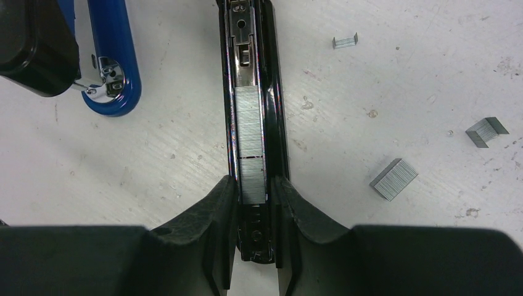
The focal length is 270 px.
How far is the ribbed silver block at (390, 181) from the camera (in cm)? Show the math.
Real size ≈ 2.3 cm
Endpoints: (379, 193), (409, 164)
Size in the image = √((409 − 379)² + (193 − 164)²) = 42 px
Depth = focal length × real size / size in the image = 270 × 2.3 / 42 = 14.8 cm
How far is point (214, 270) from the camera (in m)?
0.077
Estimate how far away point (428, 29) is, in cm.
14.7
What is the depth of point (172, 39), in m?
0.166
